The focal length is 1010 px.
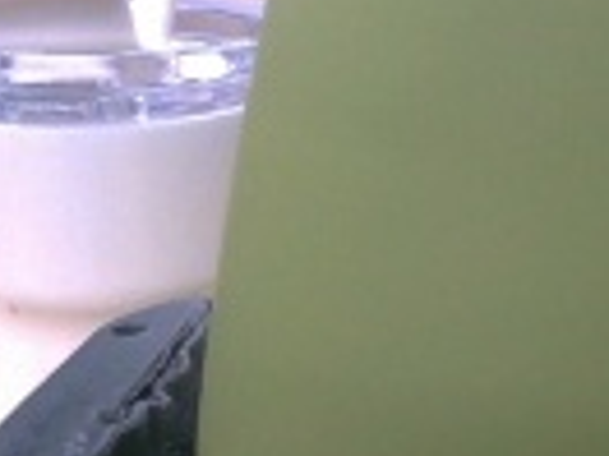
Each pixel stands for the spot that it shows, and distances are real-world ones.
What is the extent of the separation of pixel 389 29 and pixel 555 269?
0.057 ft

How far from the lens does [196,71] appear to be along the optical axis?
0.271m

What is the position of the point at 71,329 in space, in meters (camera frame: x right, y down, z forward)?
(-0.060, 0.027, 0.280)

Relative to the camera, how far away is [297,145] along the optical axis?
0.065m

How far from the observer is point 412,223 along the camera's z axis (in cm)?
6.0

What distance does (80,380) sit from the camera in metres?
0.086

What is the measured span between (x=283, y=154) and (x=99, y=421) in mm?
28

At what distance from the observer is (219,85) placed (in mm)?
275

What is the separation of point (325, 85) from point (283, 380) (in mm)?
19

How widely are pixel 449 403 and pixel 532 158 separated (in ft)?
0.050

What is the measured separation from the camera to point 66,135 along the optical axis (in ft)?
0.862

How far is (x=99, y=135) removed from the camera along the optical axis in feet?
0.863

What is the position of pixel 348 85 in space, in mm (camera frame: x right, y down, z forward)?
(3, -9, 62)

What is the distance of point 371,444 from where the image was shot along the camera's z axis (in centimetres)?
6.2

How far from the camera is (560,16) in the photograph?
0.056 meters

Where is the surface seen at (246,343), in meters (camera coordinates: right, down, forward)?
(-0.004, 0.008, 0.068)
